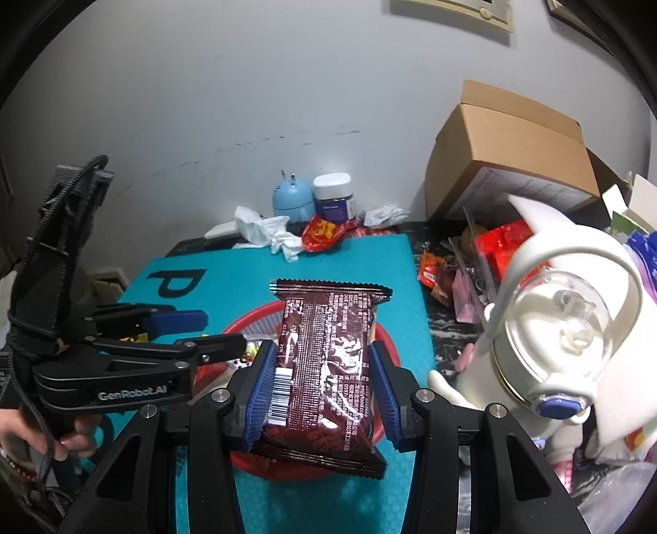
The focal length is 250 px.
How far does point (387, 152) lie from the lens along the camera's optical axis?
0.414m

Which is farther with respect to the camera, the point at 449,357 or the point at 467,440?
the point at 449,357

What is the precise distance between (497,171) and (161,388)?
341mm

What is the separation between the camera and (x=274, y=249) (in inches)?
16.81

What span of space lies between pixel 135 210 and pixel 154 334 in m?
0.644

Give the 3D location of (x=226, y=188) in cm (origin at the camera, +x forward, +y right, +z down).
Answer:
(50.8, -21.5, -20.4)

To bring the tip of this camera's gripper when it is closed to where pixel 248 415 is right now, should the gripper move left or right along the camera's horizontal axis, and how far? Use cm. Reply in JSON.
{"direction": "left", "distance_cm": 2.5}

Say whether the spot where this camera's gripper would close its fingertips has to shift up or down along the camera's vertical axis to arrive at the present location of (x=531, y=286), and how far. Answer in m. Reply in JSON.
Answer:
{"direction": "up", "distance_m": 0.033}

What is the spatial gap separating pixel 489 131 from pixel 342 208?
0.932 ft

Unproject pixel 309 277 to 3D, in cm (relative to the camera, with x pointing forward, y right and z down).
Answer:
(37.5, -2.1, -0.4)

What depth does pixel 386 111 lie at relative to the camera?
0.366 metres

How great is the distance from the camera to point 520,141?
197mm

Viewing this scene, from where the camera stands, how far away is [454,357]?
0.797ft

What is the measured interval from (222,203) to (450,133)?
48.4cm

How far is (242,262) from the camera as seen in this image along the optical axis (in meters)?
0.441

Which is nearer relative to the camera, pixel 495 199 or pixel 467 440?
pixel 467 440

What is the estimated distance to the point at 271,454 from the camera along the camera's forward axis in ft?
0.293

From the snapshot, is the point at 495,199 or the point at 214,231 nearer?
the point at 495,199

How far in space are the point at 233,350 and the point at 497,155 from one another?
1.028 feet

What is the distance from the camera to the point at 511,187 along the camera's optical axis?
0.780 feet

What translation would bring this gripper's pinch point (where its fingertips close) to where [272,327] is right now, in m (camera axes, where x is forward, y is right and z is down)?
(0.130, -0.055, 0.014)

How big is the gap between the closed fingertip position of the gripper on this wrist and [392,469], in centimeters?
13.4

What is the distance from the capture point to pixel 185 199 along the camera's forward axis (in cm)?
53.5

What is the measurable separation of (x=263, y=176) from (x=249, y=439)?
1.647 ft

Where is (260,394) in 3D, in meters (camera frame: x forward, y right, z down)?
(0.084, -0.023, 0.042)

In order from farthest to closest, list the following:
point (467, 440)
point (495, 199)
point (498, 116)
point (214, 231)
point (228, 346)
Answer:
point (214, 231) → point (495, 199) → point (498, 116) → point (228, 346) → point (467, 440)

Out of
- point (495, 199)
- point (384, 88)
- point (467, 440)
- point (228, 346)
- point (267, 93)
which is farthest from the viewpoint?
point (267, 93)
